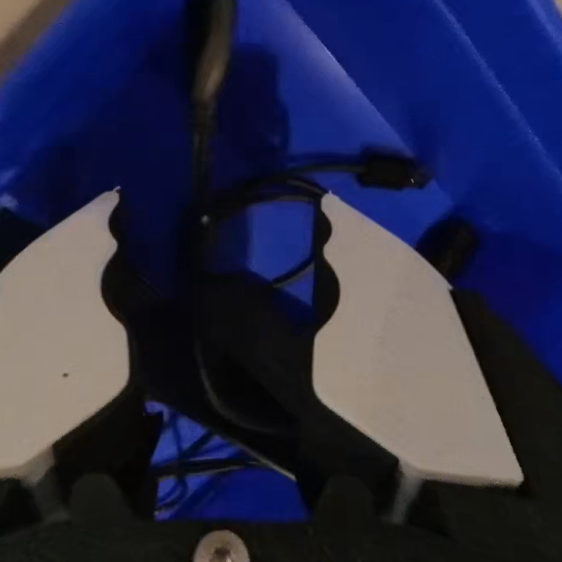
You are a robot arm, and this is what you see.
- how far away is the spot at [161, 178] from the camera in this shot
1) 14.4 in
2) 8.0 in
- 2
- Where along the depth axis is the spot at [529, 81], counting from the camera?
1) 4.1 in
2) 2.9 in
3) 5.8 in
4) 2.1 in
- 3
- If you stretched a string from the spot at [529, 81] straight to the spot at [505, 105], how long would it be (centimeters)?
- 1.4 cm
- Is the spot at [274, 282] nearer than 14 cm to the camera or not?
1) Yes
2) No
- 2
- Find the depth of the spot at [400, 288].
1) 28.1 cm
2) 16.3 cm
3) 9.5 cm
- 3
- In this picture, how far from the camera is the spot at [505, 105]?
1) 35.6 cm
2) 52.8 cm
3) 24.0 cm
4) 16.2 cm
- 4
